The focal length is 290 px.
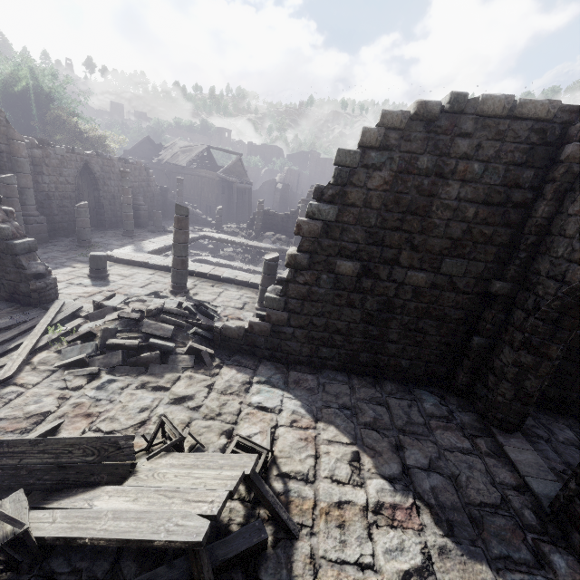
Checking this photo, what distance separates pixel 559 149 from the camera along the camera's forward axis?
5.85m

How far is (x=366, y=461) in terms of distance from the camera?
18.1 ft

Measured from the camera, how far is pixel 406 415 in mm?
6828

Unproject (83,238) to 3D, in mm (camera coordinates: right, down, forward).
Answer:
(-10609, -2635, 14922)

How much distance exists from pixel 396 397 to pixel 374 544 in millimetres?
3630

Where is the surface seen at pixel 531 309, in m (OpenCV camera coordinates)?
(5.06, 0.41, 6.07)

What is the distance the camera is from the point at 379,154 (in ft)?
20.8

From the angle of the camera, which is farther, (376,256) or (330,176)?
(330,176)

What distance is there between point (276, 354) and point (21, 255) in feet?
25.7

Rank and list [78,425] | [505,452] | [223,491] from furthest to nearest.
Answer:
[505,452], [78,425], [223,491]

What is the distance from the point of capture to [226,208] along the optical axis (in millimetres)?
36062

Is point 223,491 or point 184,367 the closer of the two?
point 223,491

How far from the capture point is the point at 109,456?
434 cm

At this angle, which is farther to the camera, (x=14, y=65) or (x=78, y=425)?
(x=14, y=65)

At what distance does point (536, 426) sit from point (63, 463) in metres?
9.81

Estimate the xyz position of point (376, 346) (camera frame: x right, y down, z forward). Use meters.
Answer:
(2.34, 1.53, 7.84)

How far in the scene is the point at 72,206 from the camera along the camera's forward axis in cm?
1683

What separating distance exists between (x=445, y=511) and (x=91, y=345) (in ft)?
26.2

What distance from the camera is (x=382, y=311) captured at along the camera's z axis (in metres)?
7.51

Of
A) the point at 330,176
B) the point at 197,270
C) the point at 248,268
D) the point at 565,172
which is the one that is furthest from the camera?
the point at 330,176

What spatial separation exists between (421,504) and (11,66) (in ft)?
122

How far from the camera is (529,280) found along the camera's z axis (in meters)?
6.28

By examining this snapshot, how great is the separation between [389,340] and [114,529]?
6578 mm
